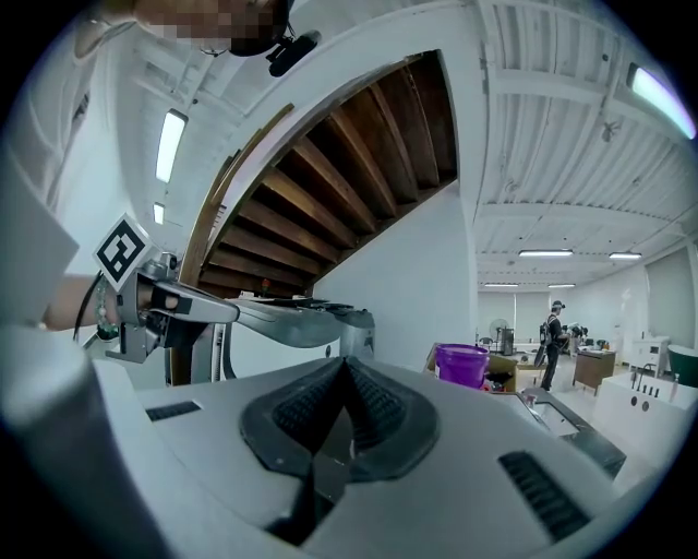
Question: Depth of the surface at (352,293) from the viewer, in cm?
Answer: 179.3 cm

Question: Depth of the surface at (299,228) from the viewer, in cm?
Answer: 142.8 cm

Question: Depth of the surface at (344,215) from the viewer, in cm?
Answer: 150.3 cm

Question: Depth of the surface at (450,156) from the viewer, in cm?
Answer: 124.4 cm

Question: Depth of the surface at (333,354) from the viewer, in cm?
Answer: 70.9 cm

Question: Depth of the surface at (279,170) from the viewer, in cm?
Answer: 96.5 cm

